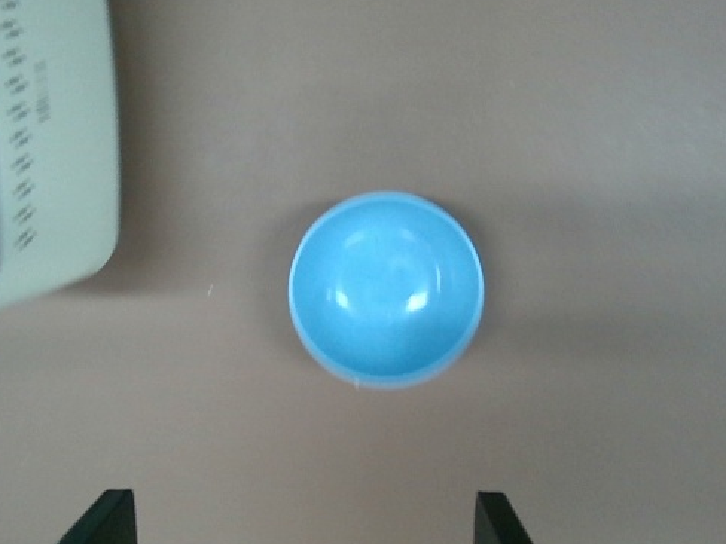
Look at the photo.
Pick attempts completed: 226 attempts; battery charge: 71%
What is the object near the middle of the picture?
It is a small, round blue bowl.
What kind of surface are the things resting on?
A plain, smooth brownish-grey surface.
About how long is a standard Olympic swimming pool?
An Olympic swimming pool is 50 metres long.
Is the camera more than 190 mm away from the blue bowl seen at column 384, row 289? Write 1 for yes and 0 for no.
1
Tell me the distance from the viewpoint to the surface at column 502, row 256. Give it in millimetres.
450
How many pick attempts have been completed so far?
226 attempts.
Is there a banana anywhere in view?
No, there is no banana in view.
